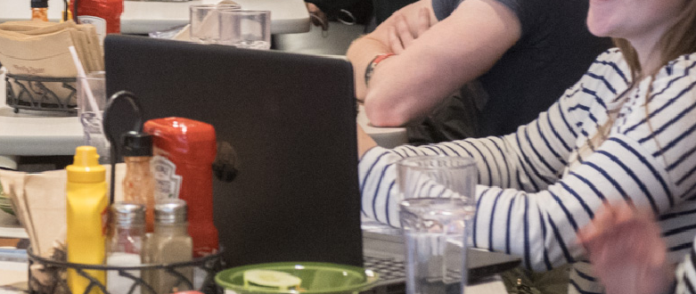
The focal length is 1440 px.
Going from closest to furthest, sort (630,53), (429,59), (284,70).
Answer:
(284,70), (630,53), (429,59)

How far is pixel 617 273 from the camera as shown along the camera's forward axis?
1667 mm

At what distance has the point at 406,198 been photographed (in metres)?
1.68

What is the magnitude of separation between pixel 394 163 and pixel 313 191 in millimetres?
332

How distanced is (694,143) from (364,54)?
1.35 m

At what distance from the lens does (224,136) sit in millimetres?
1662

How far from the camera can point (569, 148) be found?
2.20 meters

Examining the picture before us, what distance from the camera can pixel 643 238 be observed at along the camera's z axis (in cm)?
164

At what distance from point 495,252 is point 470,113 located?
33.2 inches

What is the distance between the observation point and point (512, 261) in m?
1.82

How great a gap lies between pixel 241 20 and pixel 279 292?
52.3 inches

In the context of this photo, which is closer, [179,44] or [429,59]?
[179,44]

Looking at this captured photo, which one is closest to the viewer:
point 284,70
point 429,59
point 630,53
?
point 284,70

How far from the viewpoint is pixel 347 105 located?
1555 mm

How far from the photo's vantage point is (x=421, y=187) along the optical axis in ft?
5.51

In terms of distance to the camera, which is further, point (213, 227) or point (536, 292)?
point (536, 292)

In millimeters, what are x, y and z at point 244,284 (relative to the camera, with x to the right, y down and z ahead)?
(-112, 149, 1571)

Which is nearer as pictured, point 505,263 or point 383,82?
point 505,263

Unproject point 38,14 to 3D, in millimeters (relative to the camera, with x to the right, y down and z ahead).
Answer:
(-563, -240, 2591)

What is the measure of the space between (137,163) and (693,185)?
668mm

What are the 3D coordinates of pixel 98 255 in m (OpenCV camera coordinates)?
(-0.27, 0.12, 1.55)

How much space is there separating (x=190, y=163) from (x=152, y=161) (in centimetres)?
4

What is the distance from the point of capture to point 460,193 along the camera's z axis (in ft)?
5.44
